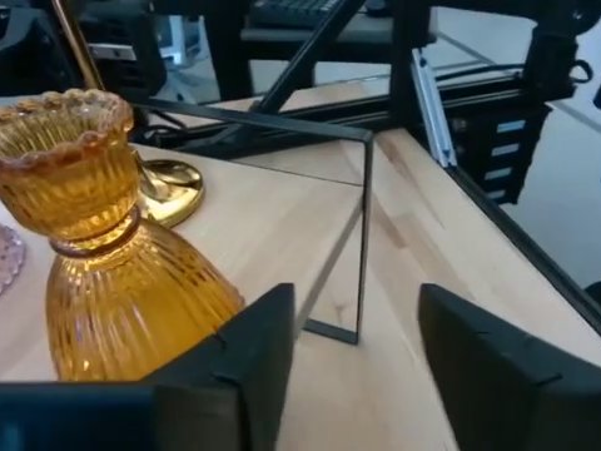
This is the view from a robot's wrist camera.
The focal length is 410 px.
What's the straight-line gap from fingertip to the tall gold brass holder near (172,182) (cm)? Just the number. 15.0
